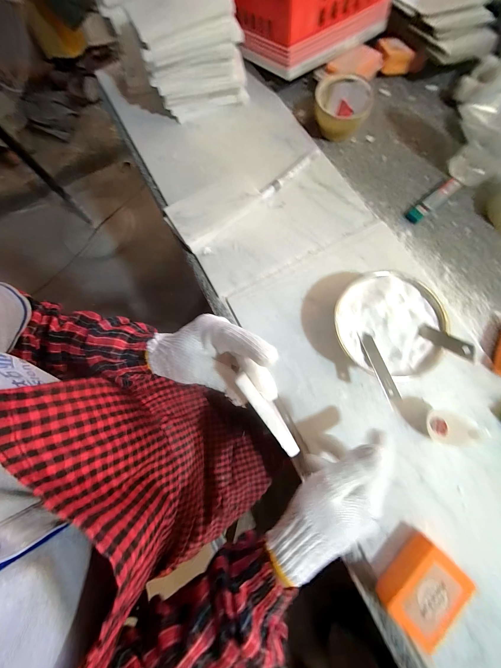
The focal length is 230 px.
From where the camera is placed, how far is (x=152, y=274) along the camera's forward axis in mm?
1383

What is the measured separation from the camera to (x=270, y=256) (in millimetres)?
387

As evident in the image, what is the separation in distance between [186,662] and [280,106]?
79.8 cm

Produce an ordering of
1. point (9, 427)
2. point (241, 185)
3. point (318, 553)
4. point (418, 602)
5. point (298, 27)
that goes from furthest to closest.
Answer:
point (298, 27)
point (241, 185)
point (418, 602)
point (318, 553)
point (9, 427)

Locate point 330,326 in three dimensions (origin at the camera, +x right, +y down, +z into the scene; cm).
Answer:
(12.5, -1.2, 35.5)

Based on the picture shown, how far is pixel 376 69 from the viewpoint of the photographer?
1.491 ft

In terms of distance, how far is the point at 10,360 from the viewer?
19.3cm

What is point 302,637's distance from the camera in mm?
820

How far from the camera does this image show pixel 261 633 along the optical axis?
0.19 meters

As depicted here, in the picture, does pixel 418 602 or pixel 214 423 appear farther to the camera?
pixel 214 423

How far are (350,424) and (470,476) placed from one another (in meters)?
0.17

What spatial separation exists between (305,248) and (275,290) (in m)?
0.09

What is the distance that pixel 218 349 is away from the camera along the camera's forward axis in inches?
9.23

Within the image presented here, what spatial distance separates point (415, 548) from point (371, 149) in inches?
25.18

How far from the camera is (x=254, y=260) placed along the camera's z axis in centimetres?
38.8

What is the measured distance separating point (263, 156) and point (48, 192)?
6.487 ft

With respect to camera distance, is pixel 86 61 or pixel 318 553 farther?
pixel 86 61

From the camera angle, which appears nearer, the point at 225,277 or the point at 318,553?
the point at 318,553

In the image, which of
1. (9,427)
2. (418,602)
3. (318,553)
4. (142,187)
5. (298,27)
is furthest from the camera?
(142,187)

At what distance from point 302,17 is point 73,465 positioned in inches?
29.85

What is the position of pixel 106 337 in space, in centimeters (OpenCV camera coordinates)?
(-16.1, 0.4, 25.4)

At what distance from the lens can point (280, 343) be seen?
1.156 feet

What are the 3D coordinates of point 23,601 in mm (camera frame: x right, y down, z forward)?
(-133, 156, 133)
